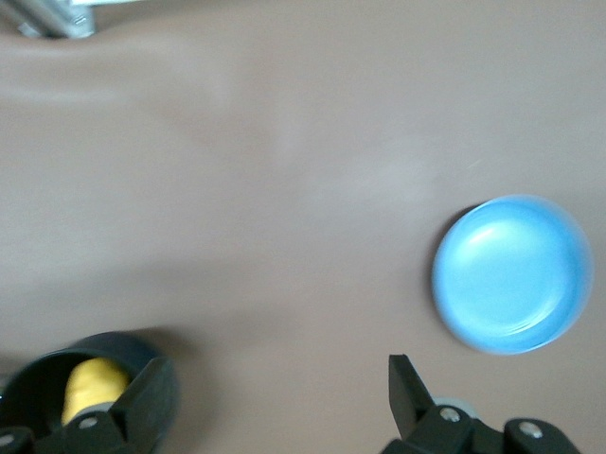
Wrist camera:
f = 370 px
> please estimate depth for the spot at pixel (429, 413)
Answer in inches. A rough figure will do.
approximately 4 inches
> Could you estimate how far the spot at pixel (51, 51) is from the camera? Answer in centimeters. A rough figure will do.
approximately 45 centimeters
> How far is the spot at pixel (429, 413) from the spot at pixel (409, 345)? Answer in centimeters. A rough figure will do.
approximately 40 centimeters
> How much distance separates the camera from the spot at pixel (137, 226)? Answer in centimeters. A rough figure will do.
approximately 46 centimeters
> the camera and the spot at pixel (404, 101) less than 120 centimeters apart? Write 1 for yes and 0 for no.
1
